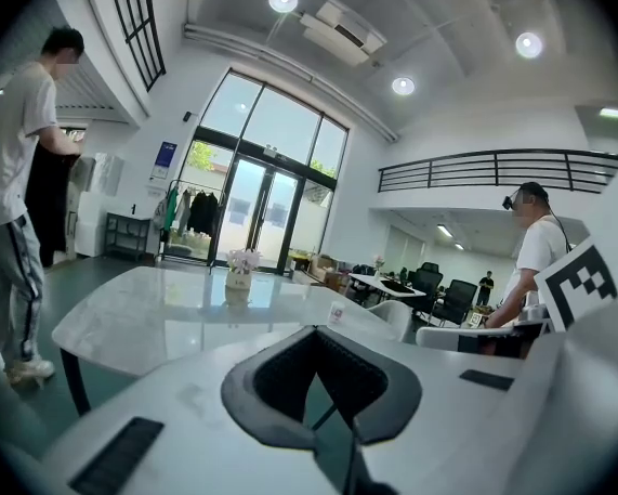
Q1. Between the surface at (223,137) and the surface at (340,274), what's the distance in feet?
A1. 12.1 ft

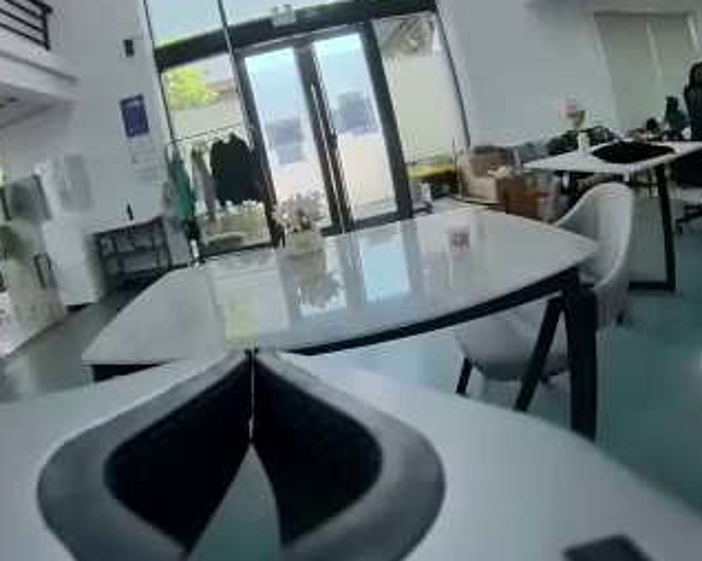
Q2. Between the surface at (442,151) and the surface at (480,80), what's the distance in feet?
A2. 3.0 ft

